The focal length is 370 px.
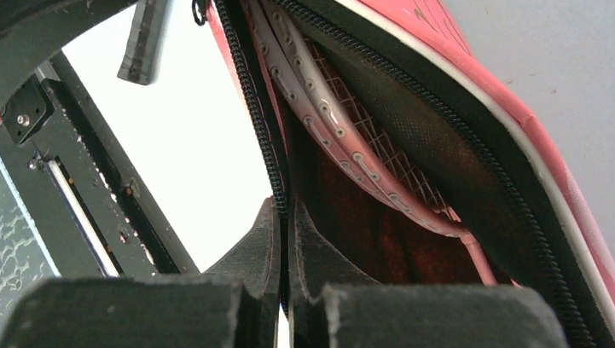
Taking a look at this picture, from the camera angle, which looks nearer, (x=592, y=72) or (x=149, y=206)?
(x=592, y=72)

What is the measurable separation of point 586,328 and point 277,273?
8.2cm

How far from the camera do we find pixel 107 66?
1.287 feet

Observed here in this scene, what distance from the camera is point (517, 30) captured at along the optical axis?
0.275 metres

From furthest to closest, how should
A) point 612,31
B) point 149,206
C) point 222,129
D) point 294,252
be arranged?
point 149,206, point 222,129, point 612,31, point 294,252

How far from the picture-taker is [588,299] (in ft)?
0.320

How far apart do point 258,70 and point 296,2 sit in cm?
2.7

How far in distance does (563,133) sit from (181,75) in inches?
13.06

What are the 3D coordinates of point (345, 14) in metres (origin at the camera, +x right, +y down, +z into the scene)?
(0.010, -0.042, 0.096)

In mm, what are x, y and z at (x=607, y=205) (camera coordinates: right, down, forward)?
(205, 22, 261)

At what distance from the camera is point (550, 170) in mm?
95

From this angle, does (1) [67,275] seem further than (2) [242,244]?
Yes

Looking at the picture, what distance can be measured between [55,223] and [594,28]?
21.28 inches

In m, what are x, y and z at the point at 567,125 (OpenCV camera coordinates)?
(0.184, -0.034, 0.267)

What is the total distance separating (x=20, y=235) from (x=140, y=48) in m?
0.282

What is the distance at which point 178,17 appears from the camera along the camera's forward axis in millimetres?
363

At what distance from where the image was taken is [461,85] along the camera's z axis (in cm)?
9.4

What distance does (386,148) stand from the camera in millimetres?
137

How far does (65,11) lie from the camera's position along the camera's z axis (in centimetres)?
10.7

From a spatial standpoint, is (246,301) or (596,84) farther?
(596,84)

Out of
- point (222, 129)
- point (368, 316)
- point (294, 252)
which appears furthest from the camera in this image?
point (222, 129)

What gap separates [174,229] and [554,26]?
1.197ft

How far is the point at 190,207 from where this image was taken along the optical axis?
36.2 cm
